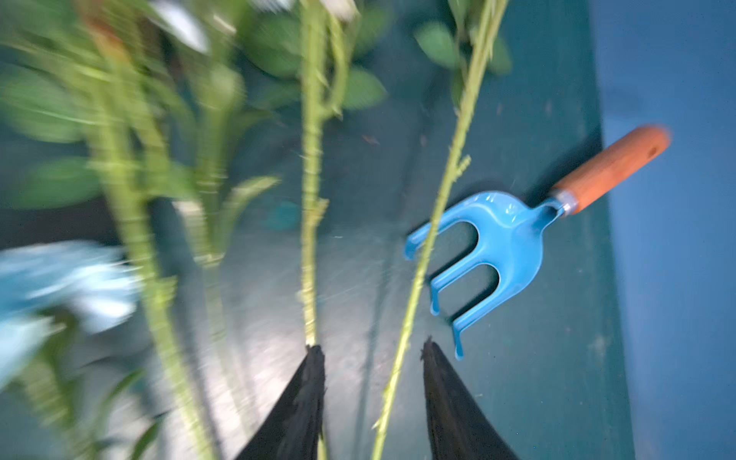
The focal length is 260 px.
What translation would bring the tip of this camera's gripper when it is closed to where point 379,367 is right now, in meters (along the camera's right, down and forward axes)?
(0.007, 0.042, 0.077)

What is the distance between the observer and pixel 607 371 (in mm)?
214

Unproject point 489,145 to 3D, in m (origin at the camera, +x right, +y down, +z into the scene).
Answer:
(0.087, -0.048, 0.183)

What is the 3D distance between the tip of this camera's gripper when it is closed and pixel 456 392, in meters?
0.033

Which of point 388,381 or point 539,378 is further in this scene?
point 539,378

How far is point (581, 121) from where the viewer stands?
7.75 inches

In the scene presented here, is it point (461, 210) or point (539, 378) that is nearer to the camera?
point (461, 210)

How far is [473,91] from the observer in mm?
172

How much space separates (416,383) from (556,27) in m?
0.259

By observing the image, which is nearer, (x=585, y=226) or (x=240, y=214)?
(x=240, y=214)

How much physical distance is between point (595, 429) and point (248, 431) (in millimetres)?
273

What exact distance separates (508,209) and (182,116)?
20.5 cm

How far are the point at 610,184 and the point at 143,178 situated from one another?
291 mm

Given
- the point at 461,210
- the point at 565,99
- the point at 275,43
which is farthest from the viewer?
the point at 565,99

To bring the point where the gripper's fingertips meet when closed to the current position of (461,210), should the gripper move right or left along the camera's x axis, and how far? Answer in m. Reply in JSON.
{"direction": "right", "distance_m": 0.062}

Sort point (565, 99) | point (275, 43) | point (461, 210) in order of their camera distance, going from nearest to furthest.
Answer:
point (275, 43)
point (461, 210)
point (565, 99)

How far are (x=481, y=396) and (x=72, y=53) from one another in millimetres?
301

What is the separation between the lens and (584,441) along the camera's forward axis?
21.3 centimetres

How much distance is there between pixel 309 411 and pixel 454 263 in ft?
0.423

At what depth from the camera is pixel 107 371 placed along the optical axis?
0.140 meters

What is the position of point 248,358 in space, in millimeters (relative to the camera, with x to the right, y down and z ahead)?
(-72, 79, 155)

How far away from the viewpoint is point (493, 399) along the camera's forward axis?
193 millimetres

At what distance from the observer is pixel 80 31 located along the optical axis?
0.382 feet

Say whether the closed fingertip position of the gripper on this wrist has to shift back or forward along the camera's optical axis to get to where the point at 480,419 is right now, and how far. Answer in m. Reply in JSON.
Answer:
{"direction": "back", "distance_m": 0.030}

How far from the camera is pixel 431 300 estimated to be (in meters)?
0.176

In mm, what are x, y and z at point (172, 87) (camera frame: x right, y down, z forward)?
(-101, -63, 133)

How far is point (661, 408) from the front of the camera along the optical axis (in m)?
0.211
